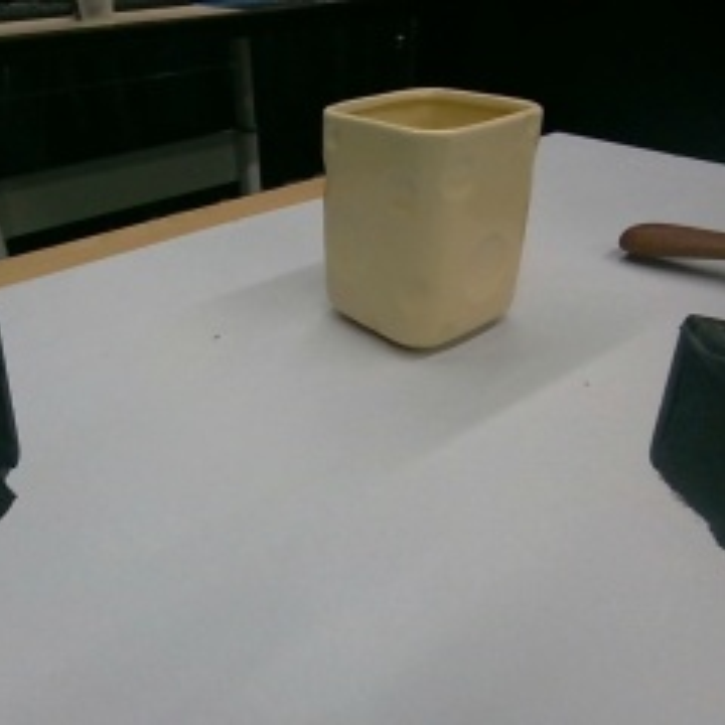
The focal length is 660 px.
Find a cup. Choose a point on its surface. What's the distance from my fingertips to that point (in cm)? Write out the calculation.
Where the fingertips would meet: pixel (318, 334), depth ≈ 10.8 cm
Cup: pixel (430, 146), depth ≈ 27.1 cm
Ahead = object depth - fingertip depth = 27.1 - 10.8 = 16.3 cm
Right of the fingertips ≈ 5.4 cm
Down from the fingertips ≈ -8.5 cm
Total distance = √(ahead² + right² + down²) = √(16.3² + 5.4² + (-8.5)²) = 19.2 cm
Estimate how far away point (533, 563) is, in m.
0.217
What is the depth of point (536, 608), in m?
0.202
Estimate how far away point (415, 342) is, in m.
0.323
